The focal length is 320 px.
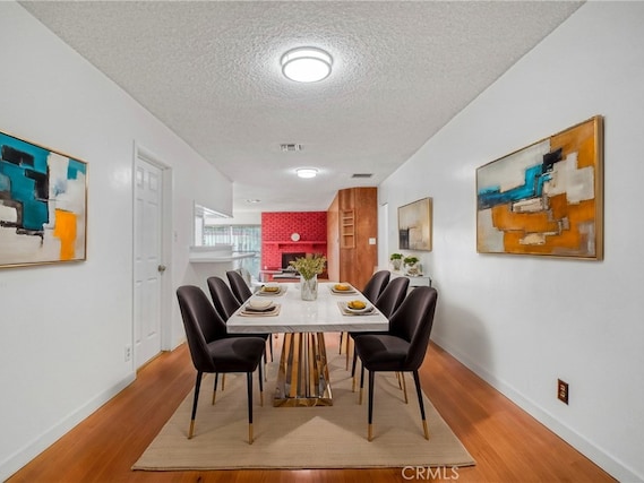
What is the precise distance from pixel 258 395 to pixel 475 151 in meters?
2.72

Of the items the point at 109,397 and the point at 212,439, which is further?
the point at 109,397

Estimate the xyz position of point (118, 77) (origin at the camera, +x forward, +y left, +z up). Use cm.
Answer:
(232, 152, 122)

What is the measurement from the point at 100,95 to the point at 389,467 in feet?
9.91

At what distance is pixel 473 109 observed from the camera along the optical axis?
2.87 meters

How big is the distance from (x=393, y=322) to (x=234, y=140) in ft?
8.91

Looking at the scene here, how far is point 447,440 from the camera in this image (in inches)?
75.2

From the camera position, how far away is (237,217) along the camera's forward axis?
1171cm

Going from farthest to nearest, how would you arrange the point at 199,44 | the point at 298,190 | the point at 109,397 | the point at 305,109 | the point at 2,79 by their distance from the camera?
the point at 298,190, the point at 305,109, the point at 109,397, the point at 199,44, the point at 2,79

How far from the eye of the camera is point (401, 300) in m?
2.73

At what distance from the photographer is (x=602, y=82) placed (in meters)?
1.69

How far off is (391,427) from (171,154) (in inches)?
129

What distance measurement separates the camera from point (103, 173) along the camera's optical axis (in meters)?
2.31

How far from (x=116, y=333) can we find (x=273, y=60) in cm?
233

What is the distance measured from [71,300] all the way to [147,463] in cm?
110

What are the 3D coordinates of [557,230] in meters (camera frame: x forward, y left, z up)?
(1.95, -1.37, 0.07)

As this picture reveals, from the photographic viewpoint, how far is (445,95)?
8.99ft

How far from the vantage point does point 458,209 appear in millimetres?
3203

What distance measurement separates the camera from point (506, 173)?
2.40m

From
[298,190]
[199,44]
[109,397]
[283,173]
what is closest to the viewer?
[199,44]

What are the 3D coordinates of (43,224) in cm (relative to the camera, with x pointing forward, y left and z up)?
(175, 159, 10)

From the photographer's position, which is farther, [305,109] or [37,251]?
[305,109]

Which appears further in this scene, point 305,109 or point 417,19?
point 305,109
